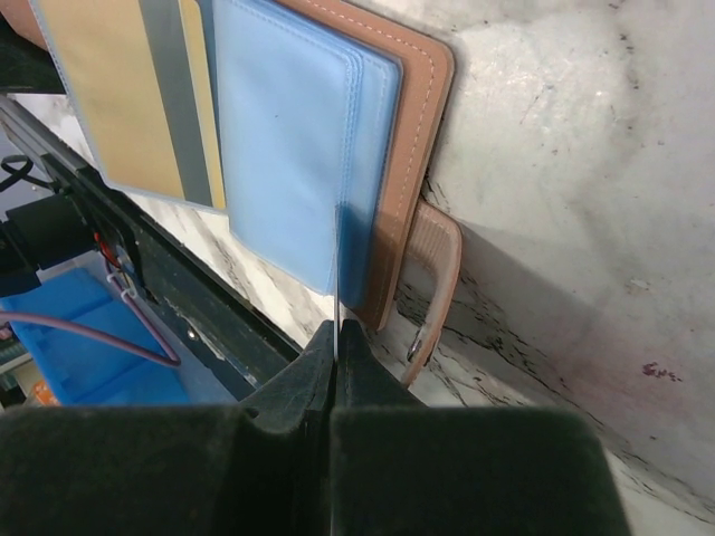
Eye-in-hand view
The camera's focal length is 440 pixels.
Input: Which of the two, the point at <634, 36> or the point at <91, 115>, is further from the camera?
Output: point at <91, 115>
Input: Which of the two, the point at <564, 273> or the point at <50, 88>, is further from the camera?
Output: point at <50, 88>
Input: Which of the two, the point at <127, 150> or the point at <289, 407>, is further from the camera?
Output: point at <127, 150>
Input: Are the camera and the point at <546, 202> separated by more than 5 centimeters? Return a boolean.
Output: True
